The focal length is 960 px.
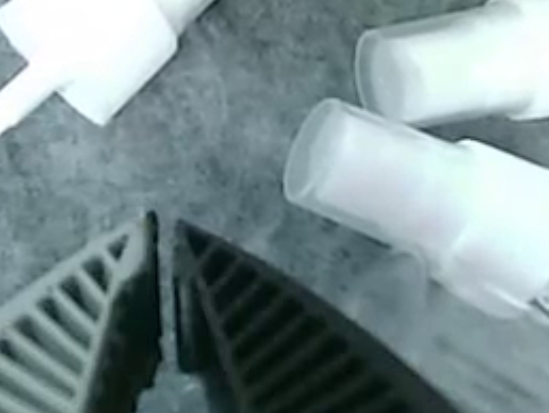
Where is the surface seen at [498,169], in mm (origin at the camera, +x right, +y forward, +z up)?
(35, 152, 6)

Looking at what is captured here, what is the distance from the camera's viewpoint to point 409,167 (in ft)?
0.487

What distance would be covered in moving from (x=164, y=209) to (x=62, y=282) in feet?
0.139

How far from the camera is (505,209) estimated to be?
0.489 feet

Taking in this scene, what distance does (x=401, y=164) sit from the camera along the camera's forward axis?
0.148 metres

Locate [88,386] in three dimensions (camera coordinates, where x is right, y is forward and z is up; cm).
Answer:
(-1.9, 10.2, -1.9)

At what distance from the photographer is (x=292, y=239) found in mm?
164

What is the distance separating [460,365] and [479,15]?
0.060m

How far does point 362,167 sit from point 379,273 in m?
0.026

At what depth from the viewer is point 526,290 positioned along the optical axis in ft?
0.496

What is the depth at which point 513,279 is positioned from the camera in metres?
0.150

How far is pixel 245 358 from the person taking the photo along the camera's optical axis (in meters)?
0.108

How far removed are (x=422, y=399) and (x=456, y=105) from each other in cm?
7.4

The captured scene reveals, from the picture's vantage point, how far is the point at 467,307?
0.167m

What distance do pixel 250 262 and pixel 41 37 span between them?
5.1cm

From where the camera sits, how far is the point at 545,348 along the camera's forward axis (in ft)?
0.555

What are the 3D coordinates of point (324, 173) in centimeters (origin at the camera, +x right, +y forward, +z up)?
(0.8, 14.8, 0.5)
